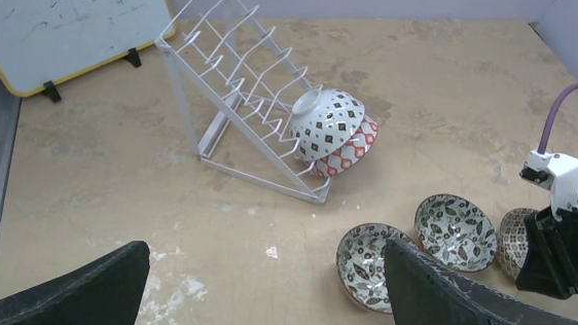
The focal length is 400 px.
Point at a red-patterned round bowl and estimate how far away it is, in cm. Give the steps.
Position in the image: (342, 158)
Edge pixels: (320, 176), (376, 124)
Size in pixels = sqrt((376 - 320)**2 + (176 - 124)**2) = 76 px
Physical size ~ 10.6 cm
Distance = focal length * physical size / size in pixels = 400 * 10.6 / 76 = 55.8 cm
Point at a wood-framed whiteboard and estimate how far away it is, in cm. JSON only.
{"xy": [55, 4], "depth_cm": 59.3}
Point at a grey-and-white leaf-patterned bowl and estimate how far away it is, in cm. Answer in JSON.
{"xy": [512, 235], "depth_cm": 56.4}
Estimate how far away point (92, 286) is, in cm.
10.5
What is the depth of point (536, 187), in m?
0.68
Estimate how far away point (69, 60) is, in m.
0.63
